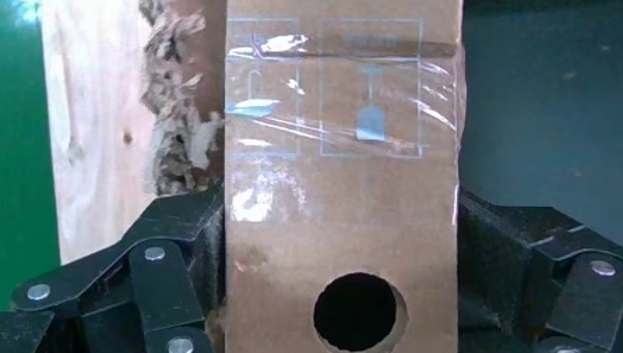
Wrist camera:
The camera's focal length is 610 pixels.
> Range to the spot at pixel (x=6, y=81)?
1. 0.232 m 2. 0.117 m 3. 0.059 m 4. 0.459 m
4
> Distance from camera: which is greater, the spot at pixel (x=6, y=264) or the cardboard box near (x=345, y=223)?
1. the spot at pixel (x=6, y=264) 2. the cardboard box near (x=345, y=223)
1
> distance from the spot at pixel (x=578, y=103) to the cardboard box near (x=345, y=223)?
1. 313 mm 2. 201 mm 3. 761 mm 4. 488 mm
1
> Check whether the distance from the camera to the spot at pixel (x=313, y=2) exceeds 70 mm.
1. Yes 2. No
1
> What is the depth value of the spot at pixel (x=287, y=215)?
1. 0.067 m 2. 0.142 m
2
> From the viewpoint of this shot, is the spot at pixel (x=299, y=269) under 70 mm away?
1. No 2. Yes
1
